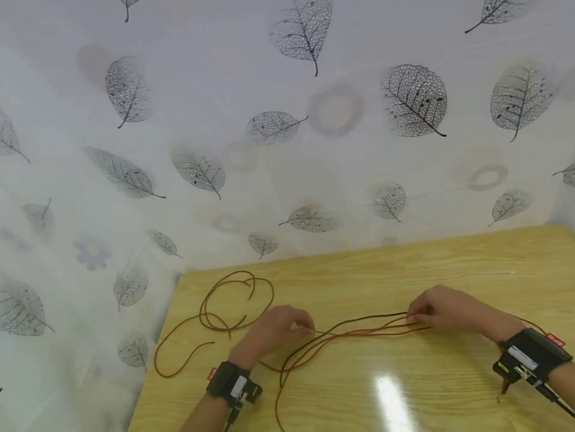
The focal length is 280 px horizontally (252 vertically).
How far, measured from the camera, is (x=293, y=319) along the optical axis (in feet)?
1.742

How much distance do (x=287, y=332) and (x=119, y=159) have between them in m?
0.495

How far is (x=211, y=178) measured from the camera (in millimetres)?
584

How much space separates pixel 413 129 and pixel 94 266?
2.269 ft

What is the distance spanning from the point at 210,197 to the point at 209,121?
0.612 feet

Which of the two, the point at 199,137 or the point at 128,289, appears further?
the point at 128,289

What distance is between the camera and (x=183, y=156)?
550 millimetres

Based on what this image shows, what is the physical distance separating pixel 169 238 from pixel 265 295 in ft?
0.968

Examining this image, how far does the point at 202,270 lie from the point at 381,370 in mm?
526

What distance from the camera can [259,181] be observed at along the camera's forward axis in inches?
23.84

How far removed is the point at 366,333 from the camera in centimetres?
58.2

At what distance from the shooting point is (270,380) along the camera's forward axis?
1.829ft

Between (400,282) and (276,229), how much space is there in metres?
0.317

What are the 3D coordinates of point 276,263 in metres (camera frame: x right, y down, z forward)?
(-0.032, 0.145, 0.789)

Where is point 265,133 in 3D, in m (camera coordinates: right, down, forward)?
(-0.042, -0.169, 0.525)

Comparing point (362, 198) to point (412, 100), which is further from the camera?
point (362, 198)

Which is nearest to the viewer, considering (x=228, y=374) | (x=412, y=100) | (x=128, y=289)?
(x=228, y=374)

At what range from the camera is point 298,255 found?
781mm

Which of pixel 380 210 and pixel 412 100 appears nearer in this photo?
pixel 412 100

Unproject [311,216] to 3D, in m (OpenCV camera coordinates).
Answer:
(0.057, 0.001, 0.683)

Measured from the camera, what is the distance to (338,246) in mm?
759

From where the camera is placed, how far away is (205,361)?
61.3 cm

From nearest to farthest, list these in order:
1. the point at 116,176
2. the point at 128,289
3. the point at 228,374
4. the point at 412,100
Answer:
the point at 228,374 < the point at 412,100 < the point at 116,176 < the point at 128,289
